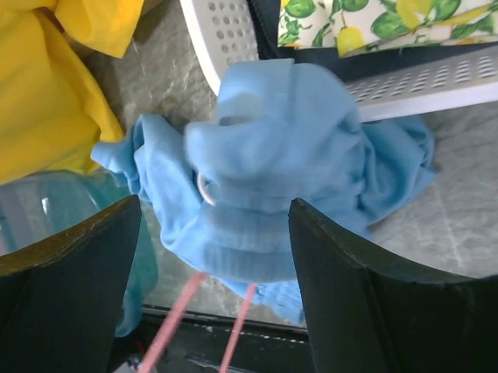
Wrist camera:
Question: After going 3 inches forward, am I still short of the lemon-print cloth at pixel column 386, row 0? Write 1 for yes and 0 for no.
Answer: 1

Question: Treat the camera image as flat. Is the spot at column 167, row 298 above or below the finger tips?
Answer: below

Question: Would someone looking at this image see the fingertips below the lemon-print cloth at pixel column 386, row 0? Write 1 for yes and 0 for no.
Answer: 1

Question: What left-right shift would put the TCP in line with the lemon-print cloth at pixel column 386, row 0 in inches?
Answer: 4.4 inches to the right

